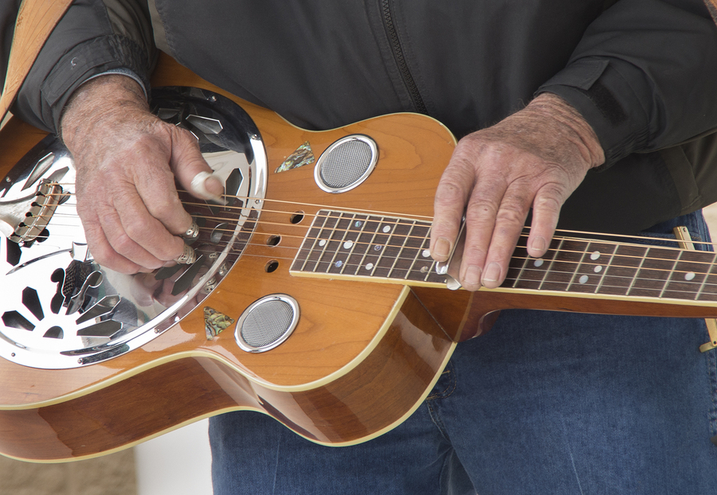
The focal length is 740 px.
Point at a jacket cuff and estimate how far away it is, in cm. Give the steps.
Pixel: (606, 103)
Edges: (570, 64), (645, 147)
Size in pixels = sqrt((645 - 570)^2 + (147 - 64)^2) = 112 px
True size ≈ 9.8 cm
Distance from the camera = focal length * true size / size in pixels = 740 * 9.8 / 112 = 64.8 cm
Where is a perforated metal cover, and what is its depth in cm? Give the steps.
Pixel: (267, 323)
Edges: (239, 344), (295, 300)
Size in pixels = sqrt((295 - 239)^2 + (344 - 300)^2) = 71 px
True size ≈ 6.6 cm
Distance from the camera = focal length * true size / size in pixels = 740 * 6.6 / 71 = 68.8 cm
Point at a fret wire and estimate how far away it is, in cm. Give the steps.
Pixel: (352, 244)
Edges: (342, 274), (354, 213)
Size in pixels = sqrt((354 - 342)^2 + (274 - 213)^2) = 62 px
True size ≈ 5.6 cm
Distance from the camera = focal length * true size / size in pixels = 740 * 5.6 / 62 = 66.8 cm
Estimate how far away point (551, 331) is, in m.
0.74
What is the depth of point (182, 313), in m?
0.72
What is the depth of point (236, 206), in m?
0.76
